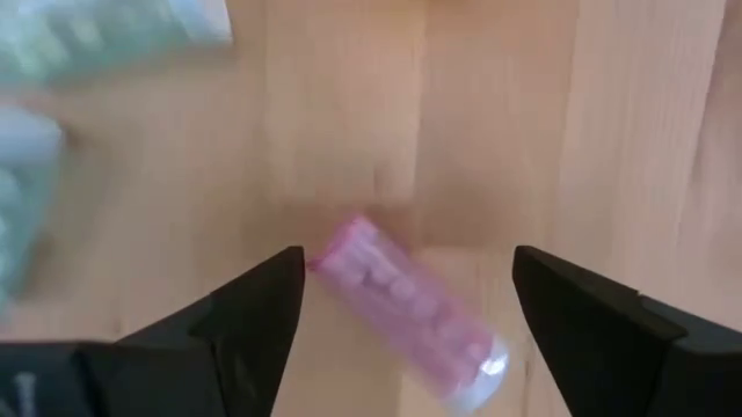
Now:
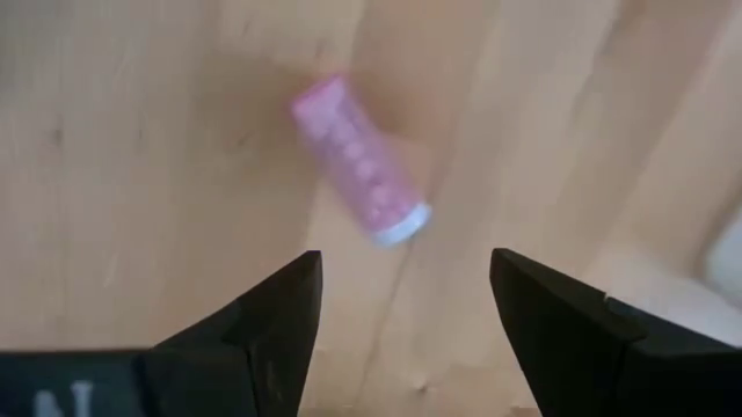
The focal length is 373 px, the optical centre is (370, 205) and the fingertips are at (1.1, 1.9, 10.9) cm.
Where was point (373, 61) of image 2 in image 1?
[440, 172]
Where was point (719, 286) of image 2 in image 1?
out of view
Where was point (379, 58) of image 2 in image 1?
[447, 166]
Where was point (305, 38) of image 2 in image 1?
[359, 168]
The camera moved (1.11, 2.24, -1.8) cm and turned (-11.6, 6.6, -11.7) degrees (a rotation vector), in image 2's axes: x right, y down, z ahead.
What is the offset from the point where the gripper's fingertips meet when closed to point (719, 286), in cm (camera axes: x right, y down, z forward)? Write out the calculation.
In image 1: out of view, so can't triangulate
Depth by eye ≈ 19.8 cm
Right of the camera ≈ 18.9 cm
Down from the camera ≈ 4.4 cm
Offset = (right, down, depth) − fingertips = (18.9, 4.4, 19.8) − (1.1, 1.9, 10.9) = (17.8, 2.5, 8.9) cm
If I closed now, would that point be between the fingertips? no
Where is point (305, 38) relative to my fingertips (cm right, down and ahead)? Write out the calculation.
In image 1: (359, 168)
Lens distortion: small
With the camera's turn undone = (359, 168) rotated by (11.6, -6.6, 11.7) degrees = (331, 83)
Shift in y = 83 − 38 = 45 px
Pixels from centre = 83 − 205 = -122 px
Depth = (focal length × move down − pixels from centre × move ahead) ÷ shift = (373 × 2.24 − (-122) × (-1.8)) ÷ 45 = (835.52 − 219.6) ÷ 45 = 615.92 ÷ 45 = 13.7 cm
Right of the camera = (x − centre x) × depth ÷ focal length = (305 − 370) × 13.7 ÷ 373 = -2.4 cm
Down from the camera = (y − centre y) × depth ÷ focal length = (38 − 205) × 13.7 ÷ 373 = -6.1 cm
Offset = (right, down, depth) − fingertips = (-2.4, -6.1, 13.7) − (1.1, 1.9, 10.9) = (-3.5, -8.0, 2.8) cm
If I closed now, would that point be between the fingertips? no
